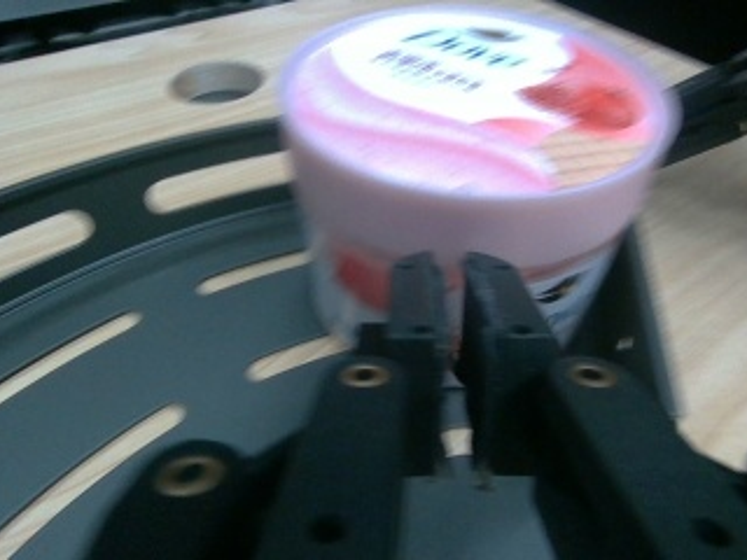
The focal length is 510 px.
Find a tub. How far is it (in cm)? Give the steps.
Pixel: (468, 129)
Opposite edges: (293, 169), (652, 176)
Span in the image = √((652 − 293)² + (176 − 169)²) = 359 px
Actual span ≈ 8.0 cm
Depth = focal length × actual span ÷ span in the image = 510 × 8.0 ÷ 359 = 11.4 cm
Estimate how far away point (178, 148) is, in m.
0.164
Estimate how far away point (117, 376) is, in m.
0.148
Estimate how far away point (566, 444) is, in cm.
6.4
